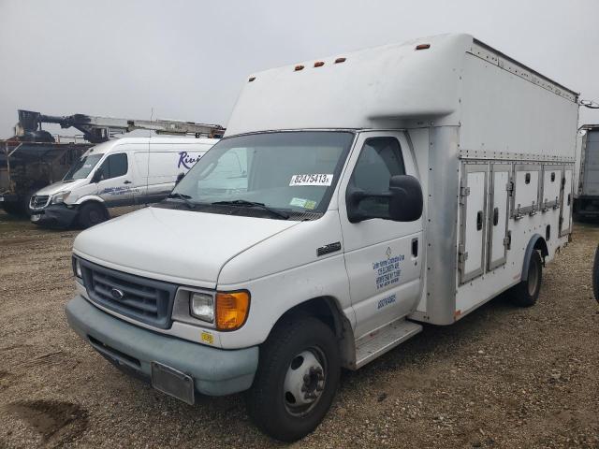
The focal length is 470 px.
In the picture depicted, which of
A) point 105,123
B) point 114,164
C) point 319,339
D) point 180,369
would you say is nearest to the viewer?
point 180,369

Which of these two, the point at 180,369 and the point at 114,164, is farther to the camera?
the point at 114,164

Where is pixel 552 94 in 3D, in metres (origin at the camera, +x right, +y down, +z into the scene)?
(3.32, -1.70, 6.14)

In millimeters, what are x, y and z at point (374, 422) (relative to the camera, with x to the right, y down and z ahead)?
(560, 1472, 3484)

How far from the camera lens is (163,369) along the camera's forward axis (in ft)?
9.25

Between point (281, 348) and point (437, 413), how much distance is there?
1.48 m

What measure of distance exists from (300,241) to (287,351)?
713 millimetres

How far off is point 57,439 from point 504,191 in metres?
4.69

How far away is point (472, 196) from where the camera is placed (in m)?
4.44

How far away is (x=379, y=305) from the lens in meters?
3.77

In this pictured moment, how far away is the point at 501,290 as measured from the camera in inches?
207

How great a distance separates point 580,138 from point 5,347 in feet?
52.3

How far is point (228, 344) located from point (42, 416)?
6.39ft

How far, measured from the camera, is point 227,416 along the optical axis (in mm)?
3545

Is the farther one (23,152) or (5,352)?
(23,152)

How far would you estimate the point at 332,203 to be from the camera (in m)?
3.34

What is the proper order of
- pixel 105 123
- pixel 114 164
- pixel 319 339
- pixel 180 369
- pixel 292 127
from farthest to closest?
pixel 105 123 → pixel 114 164 → pixel 292 127 → pixel 319 339 → pixel 180 369

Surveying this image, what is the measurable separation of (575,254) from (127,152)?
11840 millimetres

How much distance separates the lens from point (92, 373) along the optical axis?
4.27 meters

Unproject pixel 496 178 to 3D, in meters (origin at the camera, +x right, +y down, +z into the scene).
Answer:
(2.05, -0.48, 4.87)

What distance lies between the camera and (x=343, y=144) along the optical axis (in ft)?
12.0

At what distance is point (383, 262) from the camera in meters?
3.76

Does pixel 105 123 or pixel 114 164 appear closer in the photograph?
pixel 114 164
